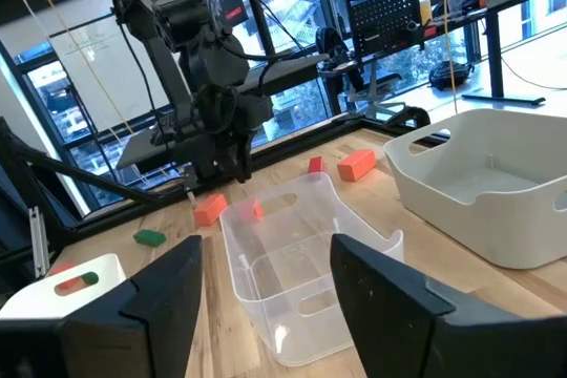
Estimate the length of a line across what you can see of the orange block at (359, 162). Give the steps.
Actual span ≈ 6.8 cm
Opposite edges: (340, 176), (373, 154)
Apparent span = √((373 − 340)² + (176 − 154)²) = 40 px
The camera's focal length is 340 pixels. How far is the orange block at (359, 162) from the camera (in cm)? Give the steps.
Distance from the camera = focal length × actual span / apparent span = 340 × 6.8 / 40 = 57.8 cm
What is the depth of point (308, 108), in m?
3.26
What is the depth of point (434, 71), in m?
3.33
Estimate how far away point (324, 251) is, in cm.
41.1
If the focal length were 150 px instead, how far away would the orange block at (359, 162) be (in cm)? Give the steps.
Distance from the camera = focal length × actual span / apparent span = 150 × 6.8 / 40 = 25.5 cm
